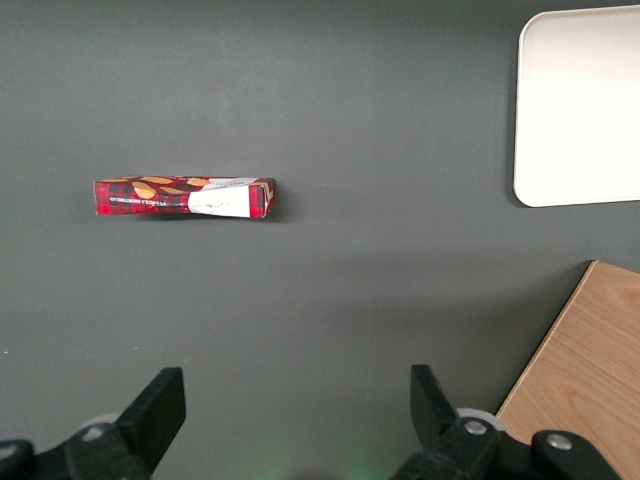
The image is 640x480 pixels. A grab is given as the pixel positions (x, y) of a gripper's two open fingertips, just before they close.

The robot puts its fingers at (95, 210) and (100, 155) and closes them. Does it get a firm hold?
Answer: No

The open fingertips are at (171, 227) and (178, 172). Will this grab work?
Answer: Yes

